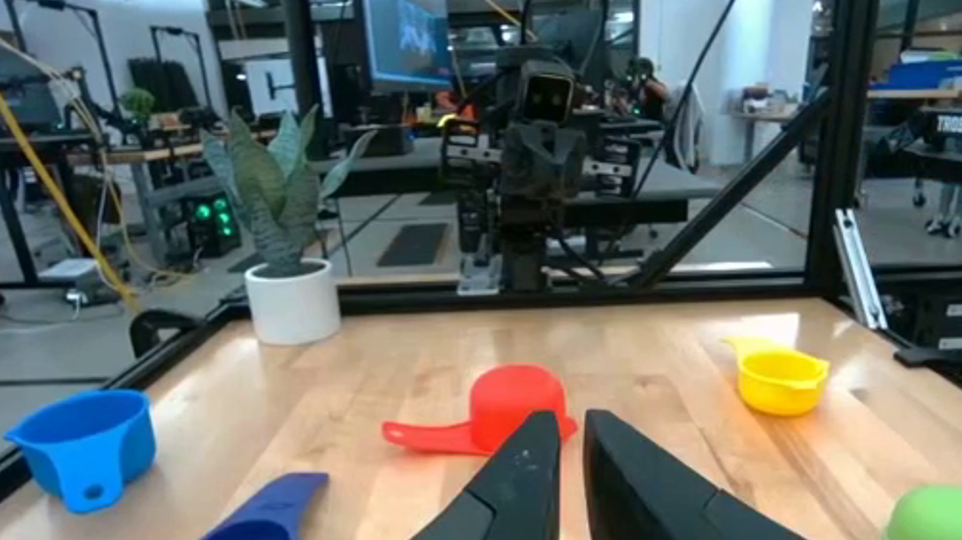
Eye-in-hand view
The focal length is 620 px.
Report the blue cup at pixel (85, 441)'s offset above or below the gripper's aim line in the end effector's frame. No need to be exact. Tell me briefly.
Move 0.14 meters down.

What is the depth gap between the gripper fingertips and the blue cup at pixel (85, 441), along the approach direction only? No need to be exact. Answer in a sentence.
Along the gripper's pointing direction, the blue cup at pixel (85, 441) lies ahead of the fingertips by 0.25 meters.

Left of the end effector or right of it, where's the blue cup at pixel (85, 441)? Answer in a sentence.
From the hand's current position, the blue cup at pixel (85, 441) is to the left.

